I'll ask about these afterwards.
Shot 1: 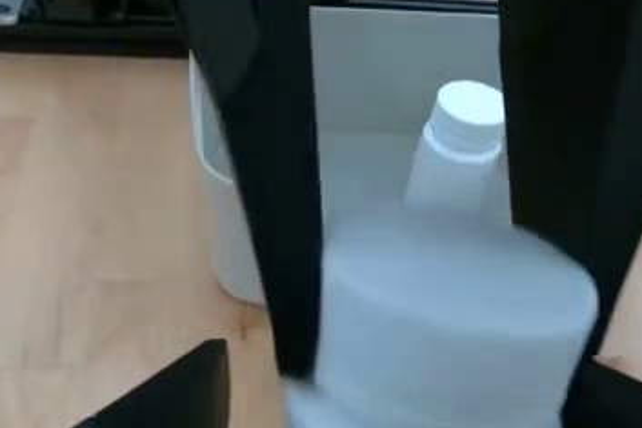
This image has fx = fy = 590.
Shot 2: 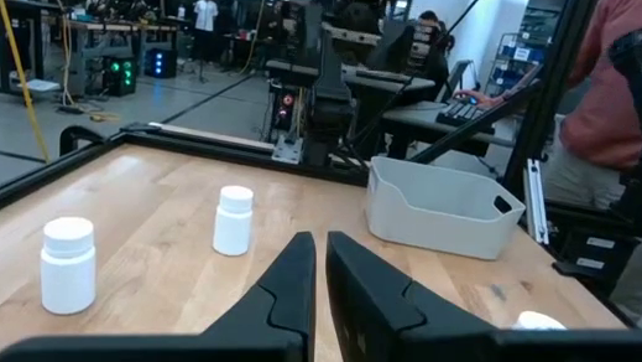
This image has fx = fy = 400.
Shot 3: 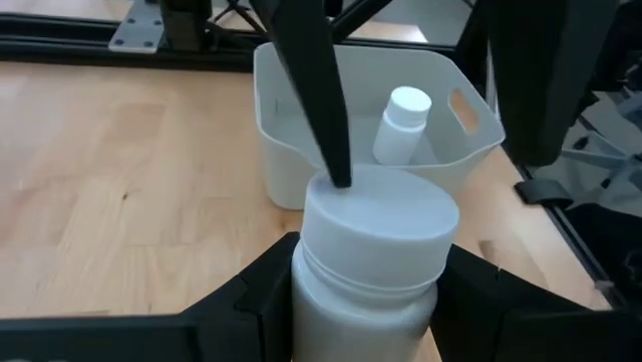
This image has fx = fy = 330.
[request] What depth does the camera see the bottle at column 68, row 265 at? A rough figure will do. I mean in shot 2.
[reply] About 31 centimeters.
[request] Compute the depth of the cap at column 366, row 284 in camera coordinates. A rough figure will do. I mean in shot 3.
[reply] About 6 centimeters.
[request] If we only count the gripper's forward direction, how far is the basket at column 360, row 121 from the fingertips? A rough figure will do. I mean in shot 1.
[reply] About 26 centimeters.
